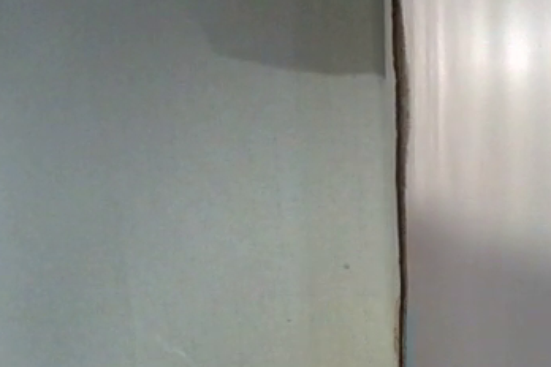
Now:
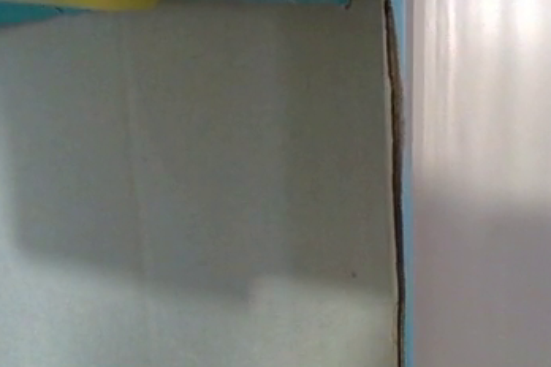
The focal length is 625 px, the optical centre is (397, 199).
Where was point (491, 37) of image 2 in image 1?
[480, 67]
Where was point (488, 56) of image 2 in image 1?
[478, 86]
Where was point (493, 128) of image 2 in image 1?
[486, 158]
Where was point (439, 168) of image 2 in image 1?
[431, 200]
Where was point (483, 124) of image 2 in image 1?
[476, 154]
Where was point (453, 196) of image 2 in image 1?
[447, 229]
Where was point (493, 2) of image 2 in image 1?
[482, 32]
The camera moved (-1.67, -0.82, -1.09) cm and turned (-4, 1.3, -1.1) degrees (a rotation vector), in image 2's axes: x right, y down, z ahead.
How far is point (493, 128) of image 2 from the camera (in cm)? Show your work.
In image 1: (486, 158)
Lens distortion: small
Without the rotation = (486, 158) rotated by (4, -1.3, 1.1) degrees = (473, 116)
Shift in x = 473 - 493 = -20 px
Pixels from centre = 473 - 397 = 76 px
Depth = (focal length × move right - pixels from centre × move ahead) / shift = (625 × (-1.67) - 76 × (-1.09)) / (-20) = (-1043.75 - (-82.84)) / (-20) = -960.91 / (-20) = 48.0 cm
